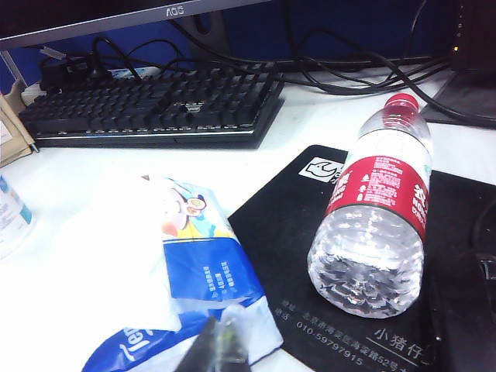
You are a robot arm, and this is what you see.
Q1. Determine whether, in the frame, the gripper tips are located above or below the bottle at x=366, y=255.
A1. below

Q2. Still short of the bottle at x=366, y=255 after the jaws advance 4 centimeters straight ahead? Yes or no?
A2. yes

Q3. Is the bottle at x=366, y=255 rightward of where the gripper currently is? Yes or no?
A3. yes

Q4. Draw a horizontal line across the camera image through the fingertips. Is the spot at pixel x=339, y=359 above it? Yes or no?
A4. no

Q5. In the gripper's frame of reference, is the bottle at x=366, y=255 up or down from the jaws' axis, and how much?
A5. 4.6 centimeters down

